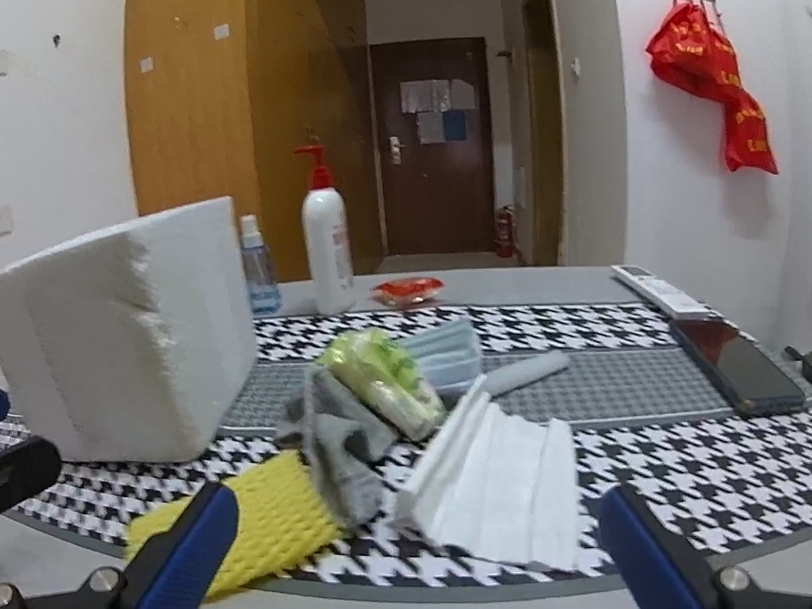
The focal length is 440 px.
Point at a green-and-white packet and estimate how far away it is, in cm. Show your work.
Pixel: (385, 376)
Edges: (366, 406), (409, 355)
Span in the image = sqrt((409 - 366)^2 + (406 - 355)^2) = 67 px
Actual span: about 4.3 cm
Distance = focal length * actual span / span in the image = 440 * 4.3 / 67 = 28.2 cm
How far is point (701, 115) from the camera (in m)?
1.044
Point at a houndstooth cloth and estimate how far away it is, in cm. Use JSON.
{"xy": [736, 482], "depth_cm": 20.3}
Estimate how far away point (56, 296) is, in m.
0.202
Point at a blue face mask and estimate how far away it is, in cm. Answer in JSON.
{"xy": [446, 351], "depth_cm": 30.5}
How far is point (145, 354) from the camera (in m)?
0.226
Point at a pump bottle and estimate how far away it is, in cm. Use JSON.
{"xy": [329, 248], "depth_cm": 46.9}
